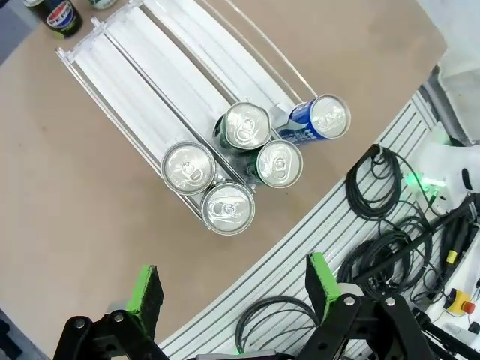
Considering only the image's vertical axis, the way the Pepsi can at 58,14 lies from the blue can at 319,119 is up.
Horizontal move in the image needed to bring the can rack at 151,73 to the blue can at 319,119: right.
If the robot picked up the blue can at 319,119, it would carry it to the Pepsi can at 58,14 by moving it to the left in the frame.
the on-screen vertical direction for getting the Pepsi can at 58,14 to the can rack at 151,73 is down
